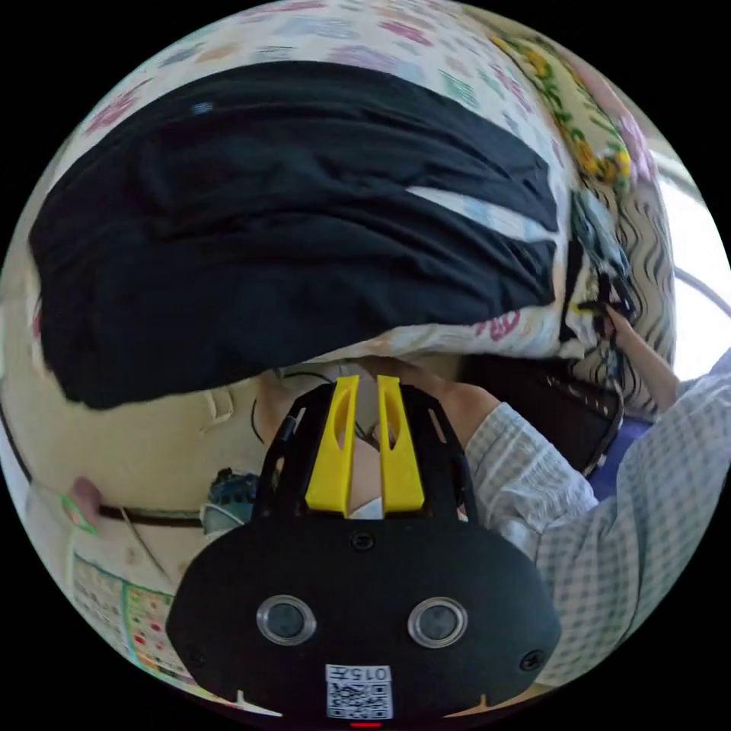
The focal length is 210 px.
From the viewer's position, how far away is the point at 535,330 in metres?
0.420

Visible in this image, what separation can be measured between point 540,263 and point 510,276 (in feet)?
0.458

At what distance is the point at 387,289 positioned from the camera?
204 mm

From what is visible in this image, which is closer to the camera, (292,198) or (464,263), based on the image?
(292,198)

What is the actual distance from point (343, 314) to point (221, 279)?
0.116m

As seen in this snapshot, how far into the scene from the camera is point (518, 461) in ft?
0.831

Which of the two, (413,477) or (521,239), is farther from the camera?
(521,239)

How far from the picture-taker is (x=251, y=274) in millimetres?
150

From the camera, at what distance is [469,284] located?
9.35 inches

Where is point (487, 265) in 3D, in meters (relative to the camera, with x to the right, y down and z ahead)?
(0.166, -0.150, 0.247)

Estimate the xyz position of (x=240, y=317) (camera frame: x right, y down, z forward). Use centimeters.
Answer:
(-10.9, -4.8, 15.9)

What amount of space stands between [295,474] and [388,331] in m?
0.212

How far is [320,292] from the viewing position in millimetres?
183

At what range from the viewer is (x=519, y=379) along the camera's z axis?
0.700 meters

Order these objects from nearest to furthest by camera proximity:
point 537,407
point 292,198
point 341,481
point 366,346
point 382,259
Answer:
point 341,481, point 292,198, point 382,259, point 366,346, point 537,407

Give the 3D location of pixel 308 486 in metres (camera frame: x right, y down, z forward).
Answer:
(-0.020, 0.038, 0.065)

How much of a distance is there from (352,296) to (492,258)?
0.215 meters

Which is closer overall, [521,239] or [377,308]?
[377,308]

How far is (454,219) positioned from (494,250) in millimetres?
89

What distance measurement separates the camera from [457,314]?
10.12 inches

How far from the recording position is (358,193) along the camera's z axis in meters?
0.152

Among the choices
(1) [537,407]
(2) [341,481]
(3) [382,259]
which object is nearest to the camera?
(2) [341,481]
